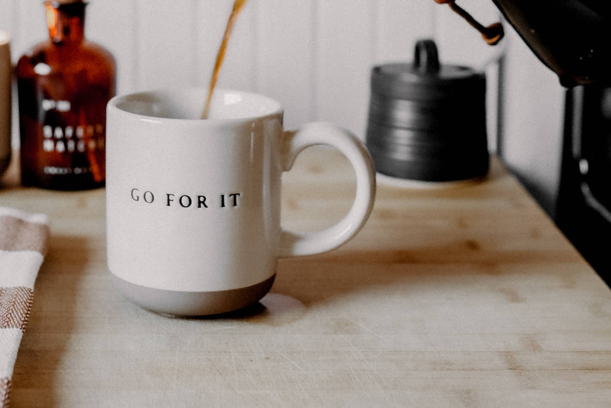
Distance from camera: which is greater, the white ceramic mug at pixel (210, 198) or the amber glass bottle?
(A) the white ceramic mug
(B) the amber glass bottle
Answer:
B
